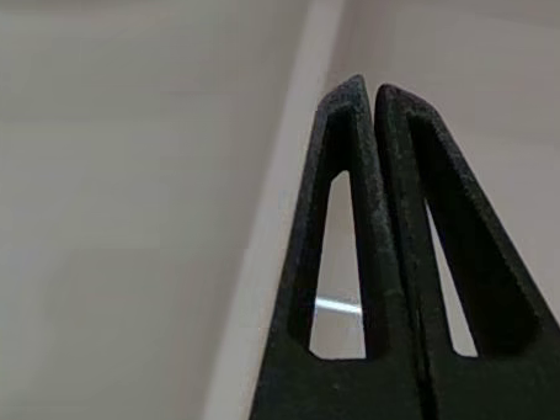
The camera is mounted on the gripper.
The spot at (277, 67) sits 13.9 inches from the camera.
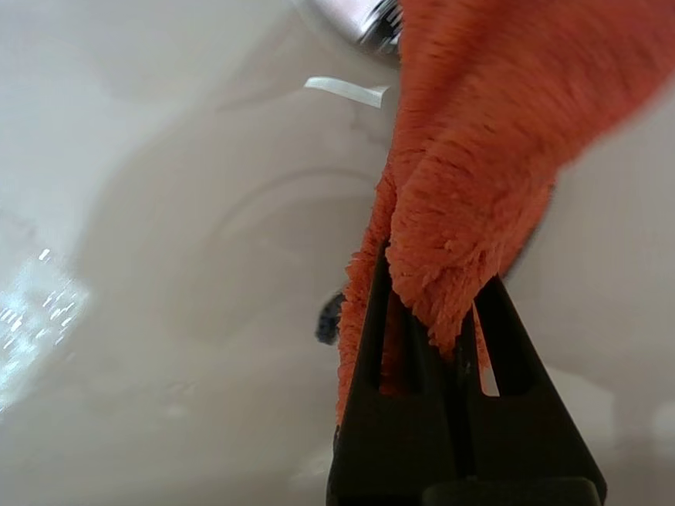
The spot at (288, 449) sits 7.2 inches from the camera.
